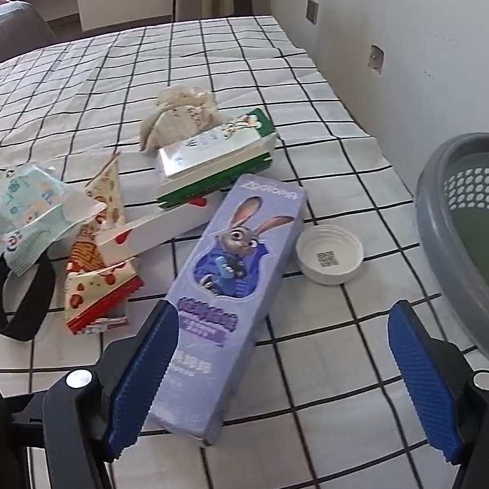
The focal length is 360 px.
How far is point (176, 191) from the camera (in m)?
0.21
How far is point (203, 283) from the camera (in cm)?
16.5
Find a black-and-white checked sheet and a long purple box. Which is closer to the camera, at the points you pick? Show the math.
Black-and-white checked sheet: pixel (321, 479), depth: about 13.2 cm
Long purple box: pixel (224, 290), depth: about 16.4 cm
Compare the depths: 13.2 < 16.4
Answer: black-and-white checked sheet
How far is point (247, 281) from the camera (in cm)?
16.8
